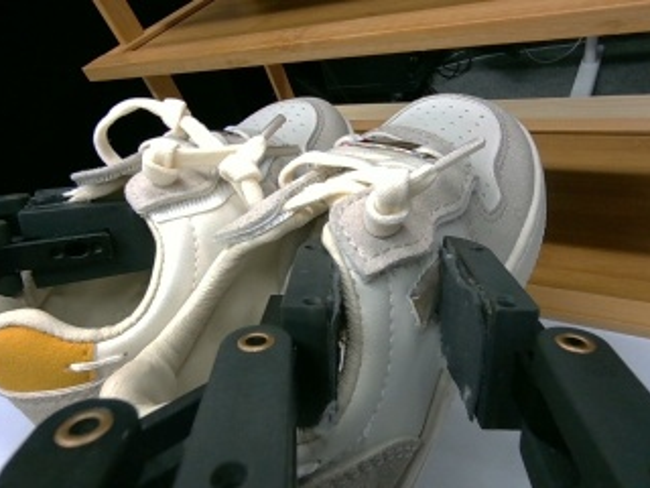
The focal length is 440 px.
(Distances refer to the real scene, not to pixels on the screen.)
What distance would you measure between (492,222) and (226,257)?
8.7 cm

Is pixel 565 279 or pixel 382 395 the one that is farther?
pixel 565 279

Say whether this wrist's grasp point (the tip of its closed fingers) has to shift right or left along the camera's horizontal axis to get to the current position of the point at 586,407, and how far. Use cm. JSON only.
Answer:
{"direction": "right", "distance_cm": 1.7}

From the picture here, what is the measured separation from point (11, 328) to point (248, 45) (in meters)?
0.18

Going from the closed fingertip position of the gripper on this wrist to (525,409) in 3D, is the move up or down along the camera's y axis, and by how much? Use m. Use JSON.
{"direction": "down", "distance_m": 0.020}

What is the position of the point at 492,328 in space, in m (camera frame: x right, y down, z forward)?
(0.027, 0.014, 0.069)

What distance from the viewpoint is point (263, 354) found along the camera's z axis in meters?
0.07

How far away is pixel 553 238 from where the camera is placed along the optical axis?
314 mm

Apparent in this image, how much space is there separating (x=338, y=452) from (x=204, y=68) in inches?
9.40

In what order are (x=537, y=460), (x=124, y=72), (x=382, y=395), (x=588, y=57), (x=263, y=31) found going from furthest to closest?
(x=588, y=57)
(x=124, y=72)
(x=263, y=31)
(x=382, y=395)
(x=537, y=460)

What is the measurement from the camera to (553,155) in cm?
37.9

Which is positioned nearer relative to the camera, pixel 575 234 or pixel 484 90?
pixel 575 234

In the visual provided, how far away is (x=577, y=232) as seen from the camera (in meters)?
0.31

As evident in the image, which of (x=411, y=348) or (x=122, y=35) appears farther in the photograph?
(x=122, y=35)

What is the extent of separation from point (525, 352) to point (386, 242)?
34 mm

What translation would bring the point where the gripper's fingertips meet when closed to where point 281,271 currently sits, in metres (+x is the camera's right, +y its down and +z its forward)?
(-0.028, 0.001, 0.011)

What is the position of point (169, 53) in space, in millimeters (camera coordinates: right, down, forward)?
(-96, -118, 280)

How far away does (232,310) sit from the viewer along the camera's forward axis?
0.11m

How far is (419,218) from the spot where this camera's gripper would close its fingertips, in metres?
0.02

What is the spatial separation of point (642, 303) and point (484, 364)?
24.6cm

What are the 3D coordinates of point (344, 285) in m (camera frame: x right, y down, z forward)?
(0.004, 0.008, 0.087)

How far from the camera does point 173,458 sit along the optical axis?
6.5cm

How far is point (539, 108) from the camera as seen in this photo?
0.45m

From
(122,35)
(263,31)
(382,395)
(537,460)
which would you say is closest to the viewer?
(537,460)

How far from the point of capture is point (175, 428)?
0.07 m

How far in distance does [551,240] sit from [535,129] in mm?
148

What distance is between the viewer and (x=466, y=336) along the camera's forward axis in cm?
7.9
